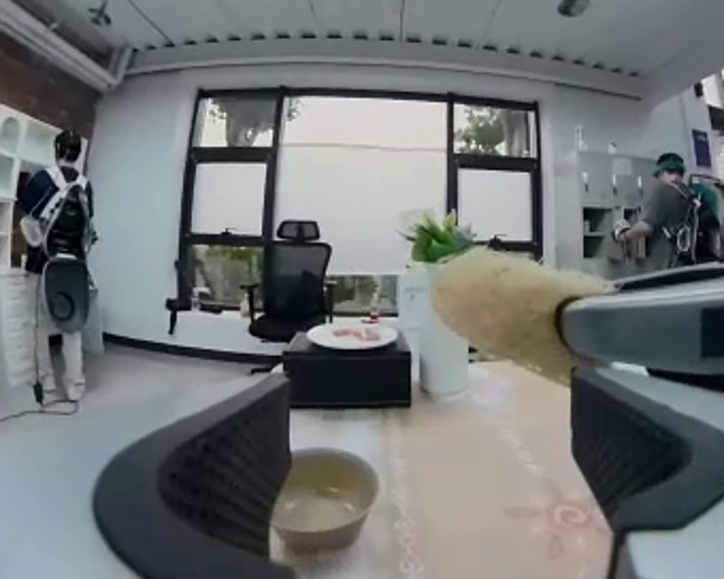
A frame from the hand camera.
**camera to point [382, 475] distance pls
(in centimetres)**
38.4 cm

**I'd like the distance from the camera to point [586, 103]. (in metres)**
2.495 m

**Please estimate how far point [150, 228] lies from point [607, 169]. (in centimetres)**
449.0 cm

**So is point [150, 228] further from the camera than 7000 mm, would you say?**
No

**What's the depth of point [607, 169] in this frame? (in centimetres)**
212.5 cm

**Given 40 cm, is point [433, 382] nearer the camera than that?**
No

